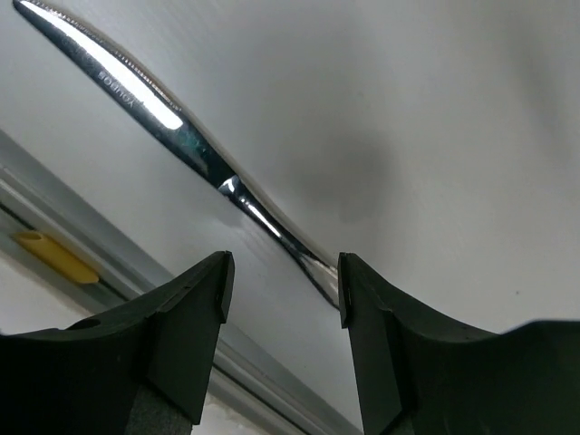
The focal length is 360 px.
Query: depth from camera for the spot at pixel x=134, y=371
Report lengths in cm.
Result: 6.8 centimeters from the camera.
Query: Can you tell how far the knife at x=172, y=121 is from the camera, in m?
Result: Estimated at 0.138 meters.
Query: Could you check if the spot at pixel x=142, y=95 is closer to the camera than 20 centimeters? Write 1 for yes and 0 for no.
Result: 1
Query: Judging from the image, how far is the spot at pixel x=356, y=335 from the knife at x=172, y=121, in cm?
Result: 10.4 centimeters or so.
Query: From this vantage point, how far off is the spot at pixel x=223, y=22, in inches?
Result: Somewhere near 4.8 inches.
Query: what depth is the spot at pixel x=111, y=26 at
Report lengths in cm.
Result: About 12.1 centimeters from the camera.
